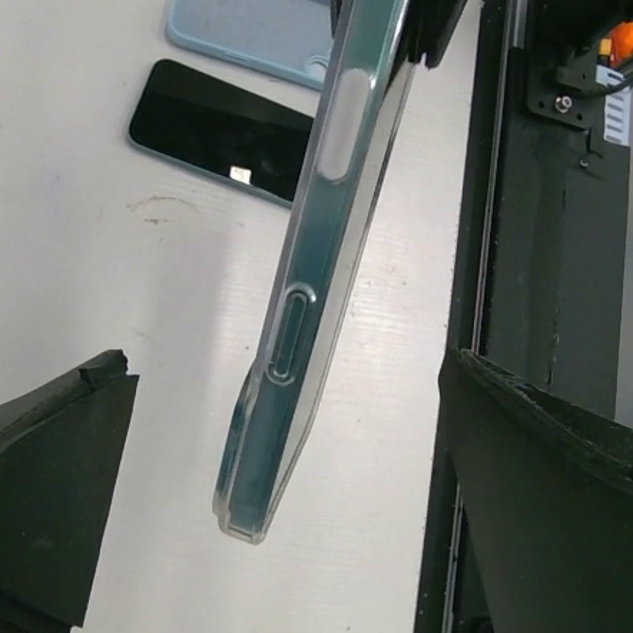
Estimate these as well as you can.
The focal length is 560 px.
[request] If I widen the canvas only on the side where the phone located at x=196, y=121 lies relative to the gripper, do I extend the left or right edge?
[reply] left
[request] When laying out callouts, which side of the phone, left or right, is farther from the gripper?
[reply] left
